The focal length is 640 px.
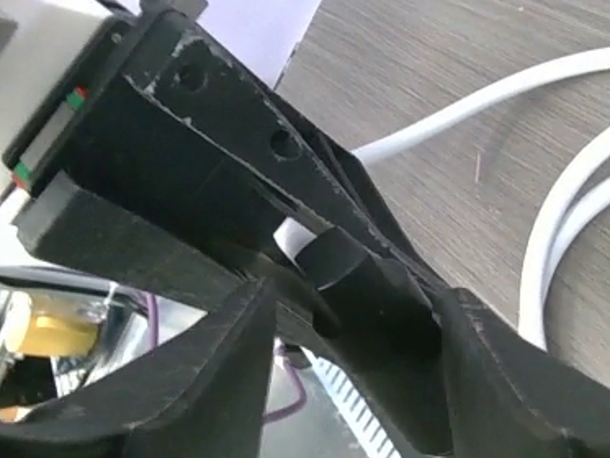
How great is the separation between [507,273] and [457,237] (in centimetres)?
5.5

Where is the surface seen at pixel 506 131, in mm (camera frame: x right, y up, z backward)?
(146, 71, -453)

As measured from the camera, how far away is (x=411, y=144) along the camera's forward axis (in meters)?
0.471

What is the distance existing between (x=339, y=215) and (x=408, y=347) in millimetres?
44

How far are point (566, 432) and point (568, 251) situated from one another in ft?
1.177

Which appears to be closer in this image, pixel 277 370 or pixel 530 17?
pixel 530 17

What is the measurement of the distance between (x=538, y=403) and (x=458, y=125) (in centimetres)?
43.7

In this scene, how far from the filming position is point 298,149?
0.182m

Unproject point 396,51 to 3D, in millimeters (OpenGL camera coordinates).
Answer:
(83, 160, -572)

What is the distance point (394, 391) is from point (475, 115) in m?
0.356

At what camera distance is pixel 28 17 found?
6.22 inches

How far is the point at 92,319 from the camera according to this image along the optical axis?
0.909 meters

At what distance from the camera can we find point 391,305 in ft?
0.568

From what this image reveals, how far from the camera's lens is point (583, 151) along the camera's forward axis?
1.205ft

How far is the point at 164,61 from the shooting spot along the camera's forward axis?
0.159 metres

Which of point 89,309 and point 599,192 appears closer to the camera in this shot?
point 599,192

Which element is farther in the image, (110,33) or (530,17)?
(530,17)

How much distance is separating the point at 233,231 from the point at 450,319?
9.4 centimetres

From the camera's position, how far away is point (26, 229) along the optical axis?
0.164 metres

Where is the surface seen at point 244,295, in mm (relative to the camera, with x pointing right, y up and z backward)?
(-13, -14, -138)

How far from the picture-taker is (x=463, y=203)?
472mm

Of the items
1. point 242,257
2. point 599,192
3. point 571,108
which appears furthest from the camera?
point 571,108

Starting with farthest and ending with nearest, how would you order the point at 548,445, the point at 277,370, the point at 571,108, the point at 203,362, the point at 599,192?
the point at 277,370 > the point at 571,108 > the point at 599,192 > the point at 203,362 > the point at 548,445
